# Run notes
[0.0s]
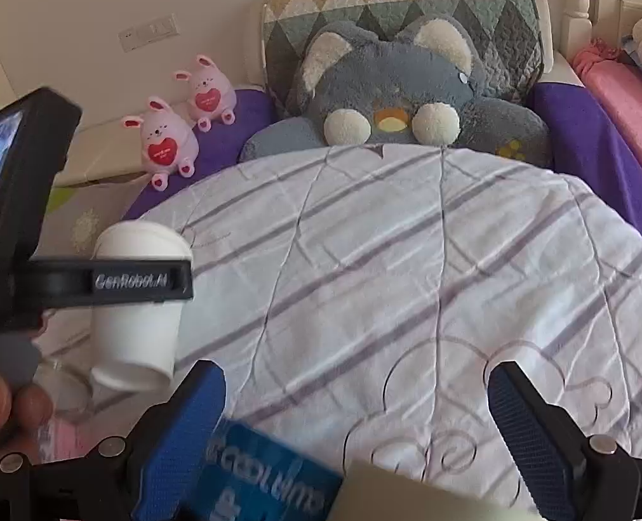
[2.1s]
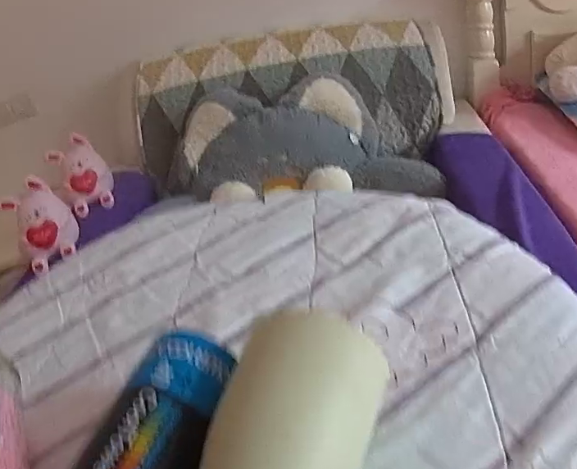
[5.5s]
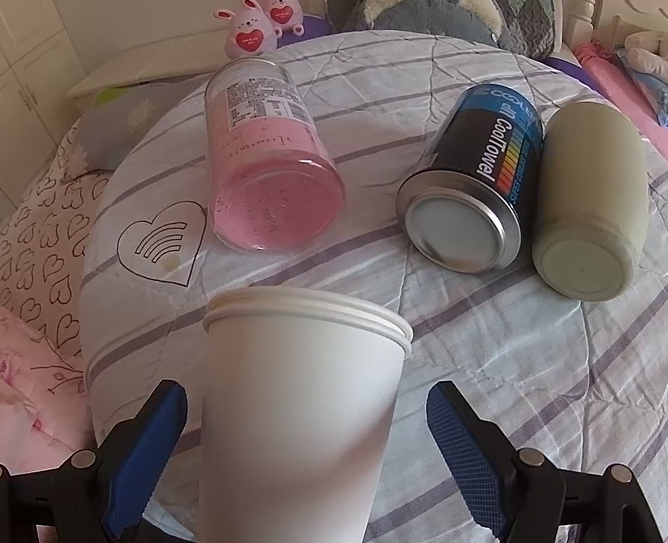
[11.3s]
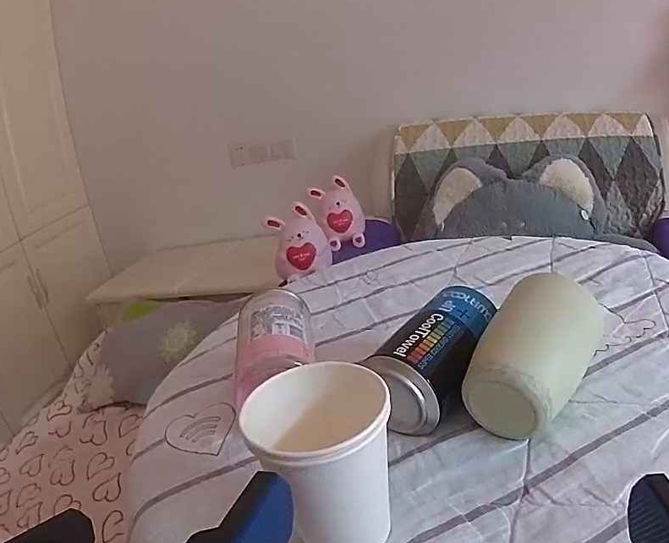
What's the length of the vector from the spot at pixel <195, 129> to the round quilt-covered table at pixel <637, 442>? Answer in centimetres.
175 centimetres
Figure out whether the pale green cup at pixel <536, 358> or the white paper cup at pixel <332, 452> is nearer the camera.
the white paper cup
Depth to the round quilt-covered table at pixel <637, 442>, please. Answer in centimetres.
27 centimetres
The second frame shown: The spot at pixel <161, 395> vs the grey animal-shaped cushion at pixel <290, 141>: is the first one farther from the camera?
no
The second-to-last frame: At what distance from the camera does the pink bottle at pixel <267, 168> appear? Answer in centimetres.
15 centimetres
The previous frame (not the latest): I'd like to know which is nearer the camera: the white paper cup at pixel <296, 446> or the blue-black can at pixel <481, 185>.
the white paper cup
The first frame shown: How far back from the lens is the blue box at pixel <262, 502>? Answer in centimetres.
12 centimetres
